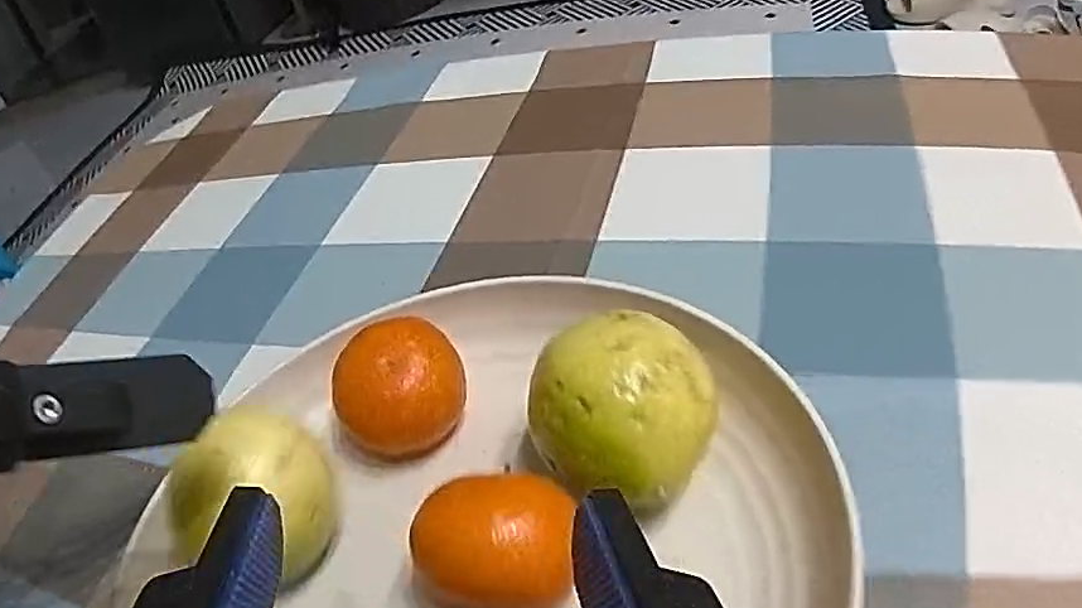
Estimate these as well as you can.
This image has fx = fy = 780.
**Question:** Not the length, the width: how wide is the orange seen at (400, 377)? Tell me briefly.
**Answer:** Just about 4.0 cm.

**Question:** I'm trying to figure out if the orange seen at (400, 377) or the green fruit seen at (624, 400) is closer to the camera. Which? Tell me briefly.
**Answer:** Looks like the green fruit.

